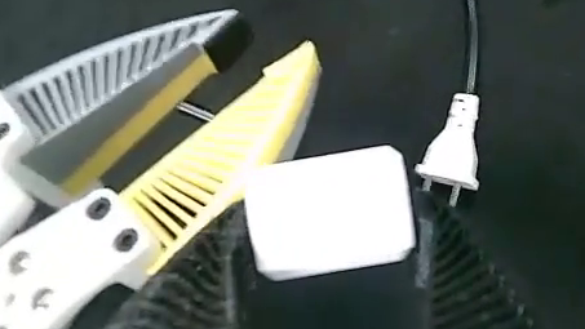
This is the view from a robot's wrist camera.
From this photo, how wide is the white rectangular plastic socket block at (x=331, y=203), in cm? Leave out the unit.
2.4
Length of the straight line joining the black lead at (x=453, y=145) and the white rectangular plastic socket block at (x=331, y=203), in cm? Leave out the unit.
12.4
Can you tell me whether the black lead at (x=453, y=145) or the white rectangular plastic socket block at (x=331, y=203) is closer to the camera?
white rectangular plastic socket block
